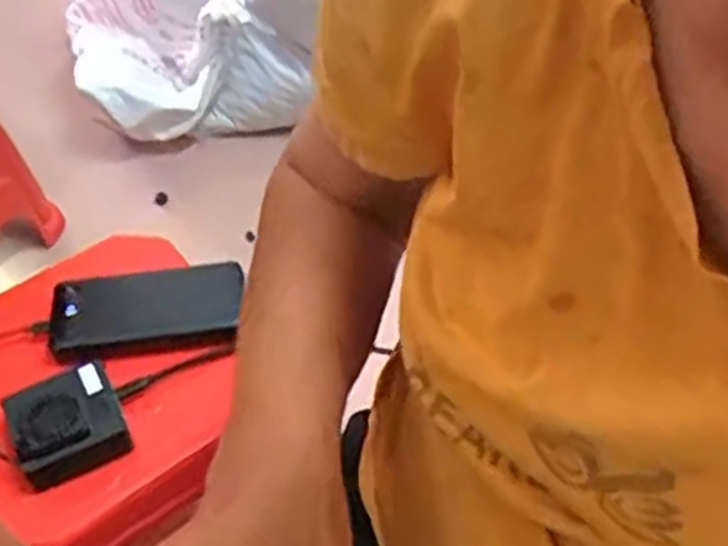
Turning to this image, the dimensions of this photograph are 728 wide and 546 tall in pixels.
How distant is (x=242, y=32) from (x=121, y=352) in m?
0.639

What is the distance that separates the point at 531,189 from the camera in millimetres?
270

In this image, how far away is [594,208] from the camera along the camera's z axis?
0.846 feet

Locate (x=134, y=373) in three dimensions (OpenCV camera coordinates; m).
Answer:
(-0.180, 0.079, 0.681)

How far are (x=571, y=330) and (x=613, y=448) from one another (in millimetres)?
39

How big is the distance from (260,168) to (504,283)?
0.990 metres

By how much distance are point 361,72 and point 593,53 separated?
3.83 inches

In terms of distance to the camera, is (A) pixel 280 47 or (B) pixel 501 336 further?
(A) pixel 280 47

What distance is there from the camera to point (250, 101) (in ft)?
4.105

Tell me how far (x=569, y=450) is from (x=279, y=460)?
0.095 m

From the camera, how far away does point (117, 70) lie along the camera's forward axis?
1197 millimetres

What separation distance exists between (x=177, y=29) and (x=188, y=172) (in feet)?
1.016

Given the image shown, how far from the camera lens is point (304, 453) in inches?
11.10

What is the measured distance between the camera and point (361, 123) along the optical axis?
1.111 ft

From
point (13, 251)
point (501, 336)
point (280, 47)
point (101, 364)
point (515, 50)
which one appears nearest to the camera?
point (515, 50)

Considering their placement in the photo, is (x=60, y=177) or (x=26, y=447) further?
(x=60, y=177)

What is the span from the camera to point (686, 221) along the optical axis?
22.1 centimetres

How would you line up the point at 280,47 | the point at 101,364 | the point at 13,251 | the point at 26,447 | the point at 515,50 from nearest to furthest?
the point at 515,50 → the point at 26,447 → the point at 101,364 → the point at 13,251 → the point at 280,47

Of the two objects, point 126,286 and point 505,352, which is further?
point 126,286

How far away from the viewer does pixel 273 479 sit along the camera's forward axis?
0.896 ft

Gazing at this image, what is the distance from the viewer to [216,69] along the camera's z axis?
1.220 m

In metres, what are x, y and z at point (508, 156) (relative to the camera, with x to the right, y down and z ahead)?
(0.045, -0.036, 0.269)

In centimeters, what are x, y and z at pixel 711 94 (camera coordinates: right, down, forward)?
(8.7, -4.5, 21.4)
